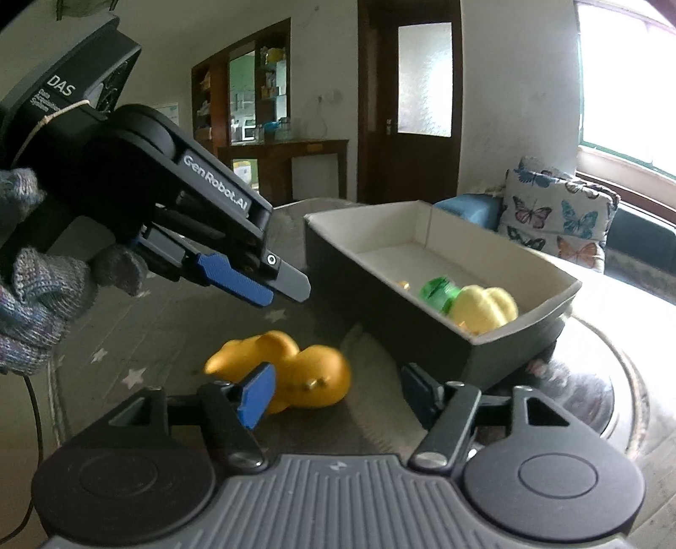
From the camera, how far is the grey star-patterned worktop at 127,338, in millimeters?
276 millimeters
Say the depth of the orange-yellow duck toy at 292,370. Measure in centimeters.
19.2 centimeters
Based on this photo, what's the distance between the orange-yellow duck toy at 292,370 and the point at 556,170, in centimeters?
176.2 centimeters
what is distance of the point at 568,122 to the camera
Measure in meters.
1.258 meters
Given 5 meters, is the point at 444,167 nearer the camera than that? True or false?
True
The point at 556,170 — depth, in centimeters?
128.2 centimeters
